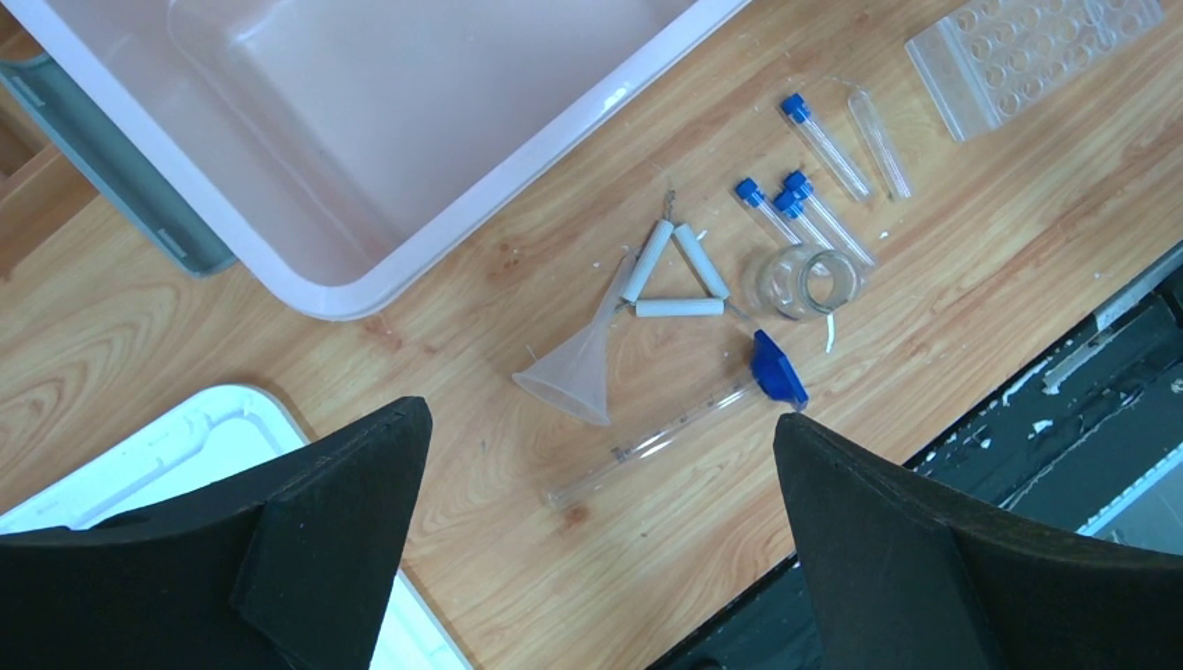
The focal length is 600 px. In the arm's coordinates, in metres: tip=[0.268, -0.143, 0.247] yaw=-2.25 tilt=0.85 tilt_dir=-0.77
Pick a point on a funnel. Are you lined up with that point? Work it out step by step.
Funnel: pixel (564, 380)
Spot straight below the gripper: (568, 363)
Gap right in the picture ≈ -0.002 m
Gap up in the picture ≈ -0.009 m
Picture right, in the arm's axes = (cos(yaw), sin(yaw)) = (cos(-2.25), sin(-2.25)) = (-0.628, -0.778)
Picture up, in the arm's axes = (-sin(yaw), cos(yaw)) = (0.778, -0.628)
Move = gap right × picture right + gap up × picture up = -0.002 × (-0.628, -0.778) + (-0.009) × (0.778, -0.628) = (-0.006, 0.007) m
Target = tip + move = (0.268, -0.143) + (-0.006, 0.007) = (0.262, -0.136) m
Length of the move = √((-0.006)² + 0.007²) = 0.009 m
Lined up (within 0.02 m)? 0.009 < 0.02, so yes
